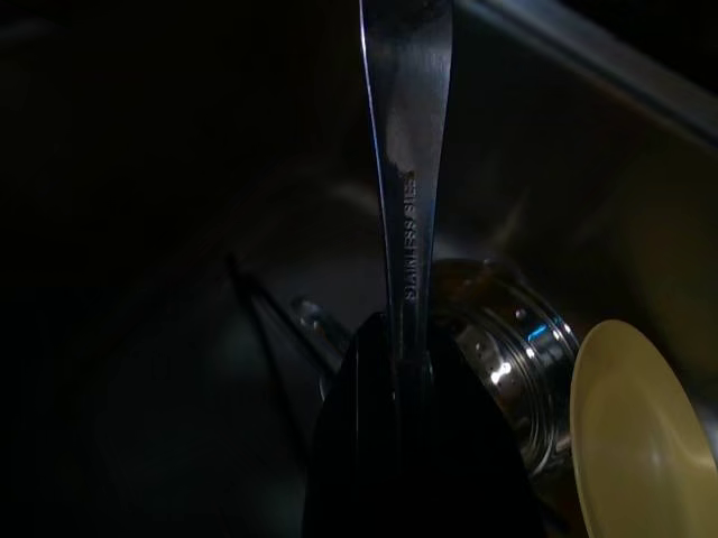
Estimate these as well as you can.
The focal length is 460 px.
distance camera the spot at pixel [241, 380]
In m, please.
0.296 m
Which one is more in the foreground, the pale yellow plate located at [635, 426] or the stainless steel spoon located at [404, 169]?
The stainless steel spoon
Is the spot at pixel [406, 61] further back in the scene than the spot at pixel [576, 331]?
Nope
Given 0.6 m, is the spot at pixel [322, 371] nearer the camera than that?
Yep
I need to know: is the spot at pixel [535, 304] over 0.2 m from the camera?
Yep
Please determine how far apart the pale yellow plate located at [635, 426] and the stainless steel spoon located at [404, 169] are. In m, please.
0.361 m
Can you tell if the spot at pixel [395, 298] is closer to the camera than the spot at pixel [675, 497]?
Yep
